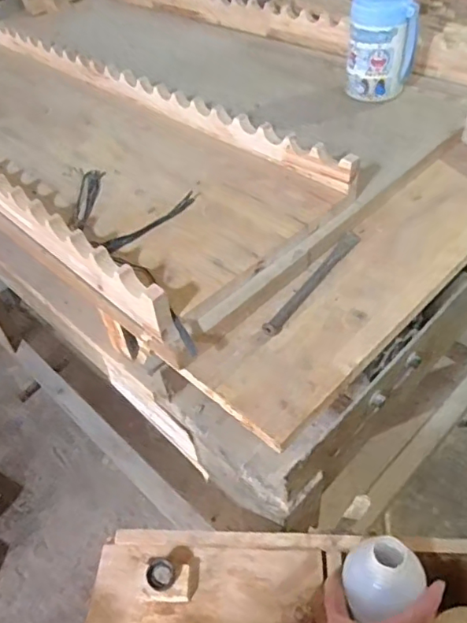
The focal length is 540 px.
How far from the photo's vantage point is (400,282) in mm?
674

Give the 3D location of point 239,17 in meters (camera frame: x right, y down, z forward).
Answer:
(0.014, -0.677, 1.224)

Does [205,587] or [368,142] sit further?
[368,142]

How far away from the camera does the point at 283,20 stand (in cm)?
114.9

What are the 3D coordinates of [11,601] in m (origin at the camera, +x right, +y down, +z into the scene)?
(-0.541, 0.705, 1.315)

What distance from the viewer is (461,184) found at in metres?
0.806

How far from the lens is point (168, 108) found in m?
0.904

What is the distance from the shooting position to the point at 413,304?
648 millimetres

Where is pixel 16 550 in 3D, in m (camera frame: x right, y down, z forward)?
(-0.558, 0.614, 1.389)

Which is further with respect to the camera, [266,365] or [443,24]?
[443,24]

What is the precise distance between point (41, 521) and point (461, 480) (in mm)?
1124

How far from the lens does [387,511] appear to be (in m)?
1.305

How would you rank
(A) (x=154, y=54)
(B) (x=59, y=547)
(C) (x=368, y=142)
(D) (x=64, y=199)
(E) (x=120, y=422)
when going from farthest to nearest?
(E) (x=120, y=422)
(B) (x=59, y=547)
(A) (x=154, y=54)
(C) (x=368, y=142)
(D) (x=64, y=199)

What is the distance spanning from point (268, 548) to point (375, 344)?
0.863 ft

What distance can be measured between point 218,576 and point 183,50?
1045 mm

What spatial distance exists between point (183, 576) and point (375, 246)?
467mm

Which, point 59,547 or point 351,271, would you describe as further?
point 59,547

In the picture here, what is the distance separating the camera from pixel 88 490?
4.907 feet

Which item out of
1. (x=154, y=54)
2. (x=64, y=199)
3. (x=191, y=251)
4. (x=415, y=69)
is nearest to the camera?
(x=191, y=251)

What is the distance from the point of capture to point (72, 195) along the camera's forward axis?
78.7cm

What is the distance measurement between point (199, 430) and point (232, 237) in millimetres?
266

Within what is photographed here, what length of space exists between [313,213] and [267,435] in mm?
313

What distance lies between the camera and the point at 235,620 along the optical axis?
577 millimetres
